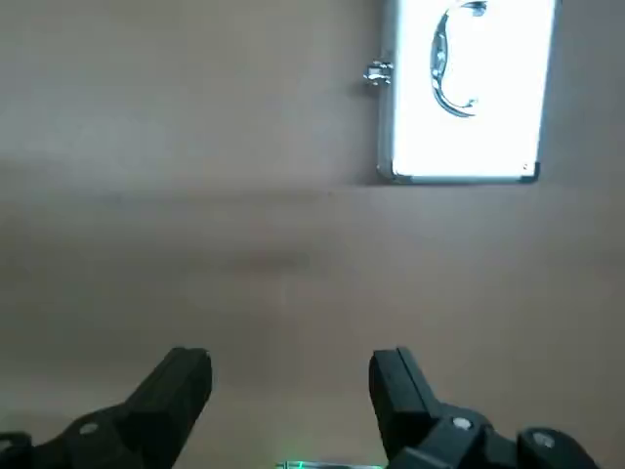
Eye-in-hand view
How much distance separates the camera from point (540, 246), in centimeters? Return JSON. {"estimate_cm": 56.3}
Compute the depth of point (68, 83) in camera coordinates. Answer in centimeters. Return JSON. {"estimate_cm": 55.9}
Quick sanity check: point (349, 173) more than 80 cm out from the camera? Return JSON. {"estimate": false}
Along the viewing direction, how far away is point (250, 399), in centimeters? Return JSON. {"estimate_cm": 65.1}
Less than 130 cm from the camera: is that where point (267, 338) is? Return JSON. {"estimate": true}
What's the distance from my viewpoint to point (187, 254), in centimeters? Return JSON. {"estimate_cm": 60.3}
